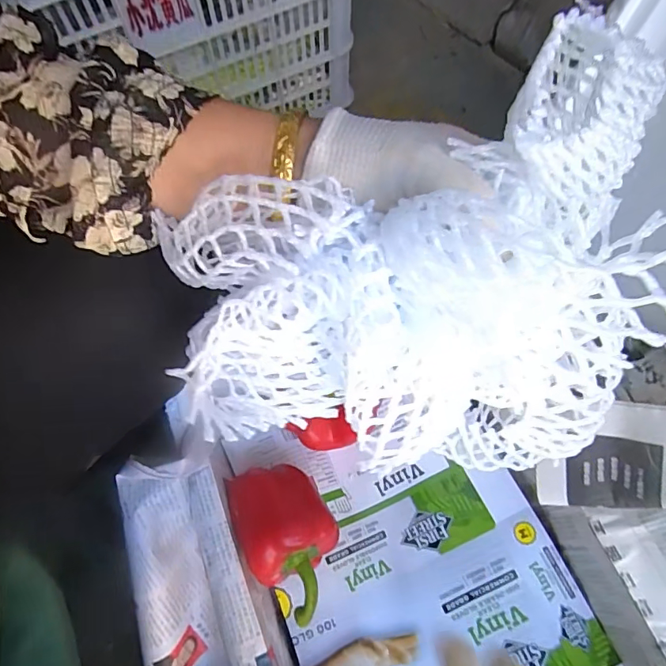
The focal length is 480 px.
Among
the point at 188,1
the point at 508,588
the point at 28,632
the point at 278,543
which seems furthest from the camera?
the point at 188,1

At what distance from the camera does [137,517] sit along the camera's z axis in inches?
13.59

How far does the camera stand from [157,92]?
229 mm

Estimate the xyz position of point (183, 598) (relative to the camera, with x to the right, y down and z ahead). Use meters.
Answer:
(-0.122, 0.217, 0.372)

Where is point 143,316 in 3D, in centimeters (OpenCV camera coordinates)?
(-13.5, -1.0, 33.9)

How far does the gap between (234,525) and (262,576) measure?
0.145 feet

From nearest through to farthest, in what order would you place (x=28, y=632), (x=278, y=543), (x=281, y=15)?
(x=28, y=632), (x=278, y=543), (x=281, y=15)

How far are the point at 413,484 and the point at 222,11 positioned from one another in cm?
57.9

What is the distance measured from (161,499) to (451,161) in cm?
29.7

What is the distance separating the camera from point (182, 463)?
0.34m

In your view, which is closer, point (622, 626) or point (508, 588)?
point (622, 626)

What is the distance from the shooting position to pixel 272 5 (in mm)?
606

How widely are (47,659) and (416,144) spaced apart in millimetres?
326

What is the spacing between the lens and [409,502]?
0.44 meters

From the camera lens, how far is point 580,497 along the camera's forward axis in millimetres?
323

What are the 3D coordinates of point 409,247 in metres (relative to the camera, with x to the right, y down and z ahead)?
(0.028, -0.031, 0.179)

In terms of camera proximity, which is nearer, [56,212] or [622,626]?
[56,212]

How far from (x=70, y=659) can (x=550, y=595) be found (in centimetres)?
36.0

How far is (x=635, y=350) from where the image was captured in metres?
0.32

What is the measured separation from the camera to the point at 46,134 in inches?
8.81

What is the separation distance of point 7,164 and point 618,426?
1.208 ft

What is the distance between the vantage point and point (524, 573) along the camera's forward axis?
1.312ft

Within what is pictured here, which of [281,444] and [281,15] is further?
[281,15]
